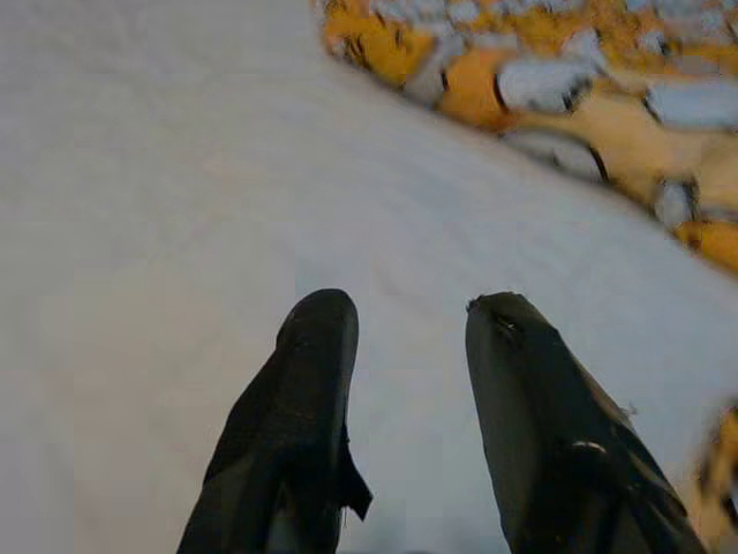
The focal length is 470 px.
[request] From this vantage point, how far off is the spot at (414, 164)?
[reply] 460 millimetres
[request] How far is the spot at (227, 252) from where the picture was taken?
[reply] 362 millimetres
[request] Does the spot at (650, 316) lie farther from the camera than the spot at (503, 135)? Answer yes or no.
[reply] no
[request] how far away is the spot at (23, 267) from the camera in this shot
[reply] 342 millimetres
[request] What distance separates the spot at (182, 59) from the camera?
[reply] 624 millimetres
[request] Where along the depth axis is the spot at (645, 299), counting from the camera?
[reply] 343 millimetres
